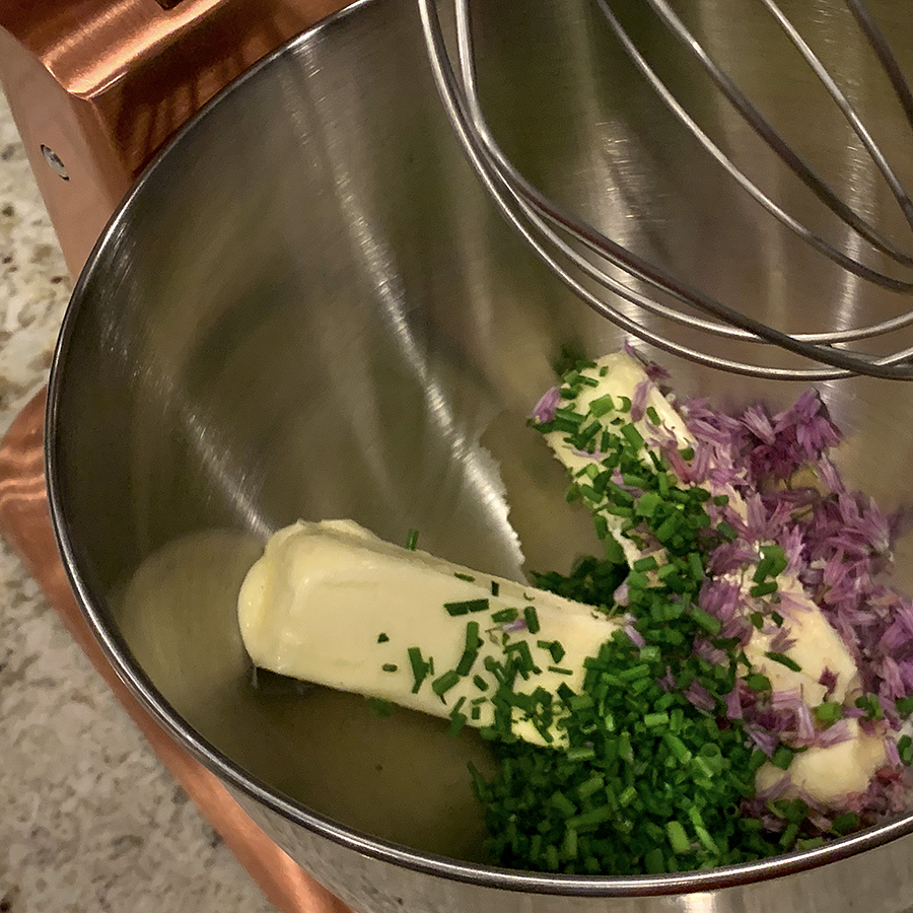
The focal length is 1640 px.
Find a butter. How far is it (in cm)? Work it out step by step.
Location: (398, 604)
Edges: (241, 589), (591, 655)
Apparent span = sqrt((591 - 241)**2 + (655 - 589)**2) = 356 px
Physical span ~ 9.3 cm
Distance from the camera = focal length * physical span / apparent span = 1640 * 9.3 / 356 = 42.8 cm
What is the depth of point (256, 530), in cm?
44.0
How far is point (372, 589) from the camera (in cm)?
42.4
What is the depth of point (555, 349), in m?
0.498
